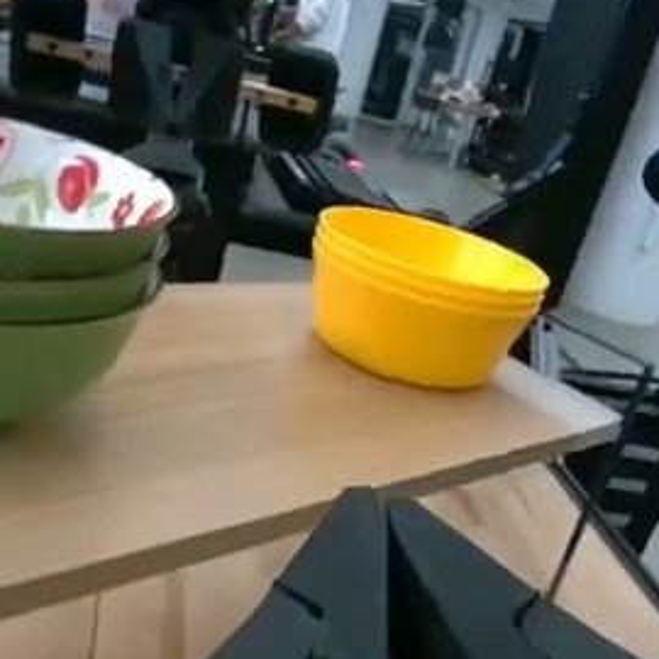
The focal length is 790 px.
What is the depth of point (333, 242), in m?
0.377
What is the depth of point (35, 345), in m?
0.221
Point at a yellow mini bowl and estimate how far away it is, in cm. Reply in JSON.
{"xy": [428, 345], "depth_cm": 36.9}
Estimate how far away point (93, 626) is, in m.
0.391
